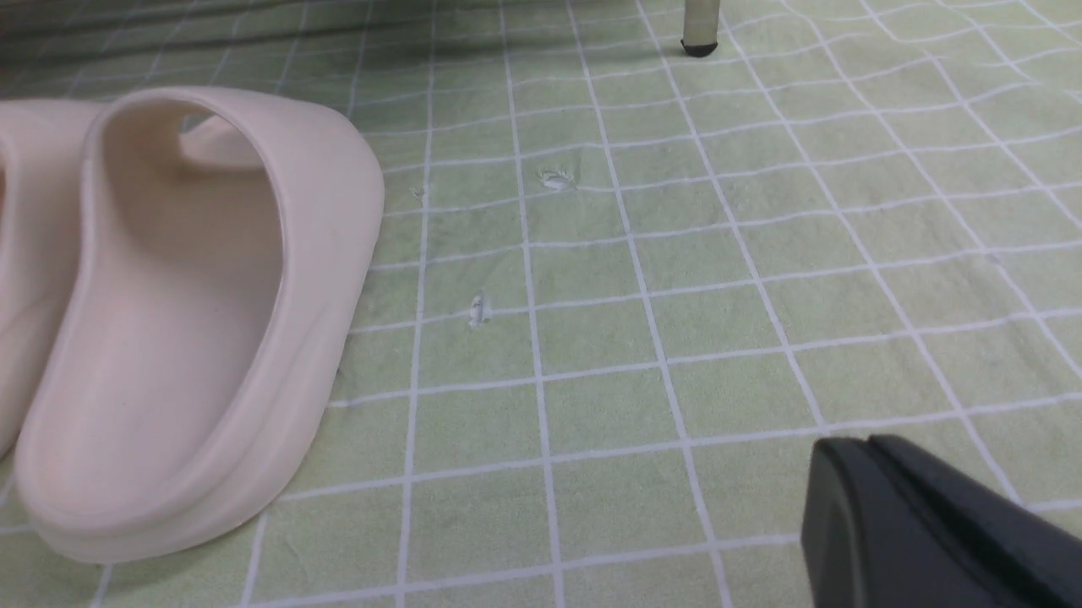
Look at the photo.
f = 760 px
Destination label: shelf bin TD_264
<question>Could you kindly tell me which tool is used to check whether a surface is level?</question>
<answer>A spirit level</answer>
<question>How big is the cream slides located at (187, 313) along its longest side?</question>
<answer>189 mm</answer>
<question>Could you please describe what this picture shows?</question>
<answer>A pale, smooth, open-sided object like a foam slide sits at the left on a green surface with a grid of white lines, with a dark gripper part at the lower right.</answer>
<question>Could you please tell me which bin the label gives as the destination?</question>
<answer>Shelf bin TD_264</answer>
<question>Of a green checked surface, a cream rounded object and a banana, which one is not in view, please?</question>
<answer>Banana</answer>
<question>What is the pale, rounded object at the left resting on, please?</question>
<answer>The green checked cloth</answer>
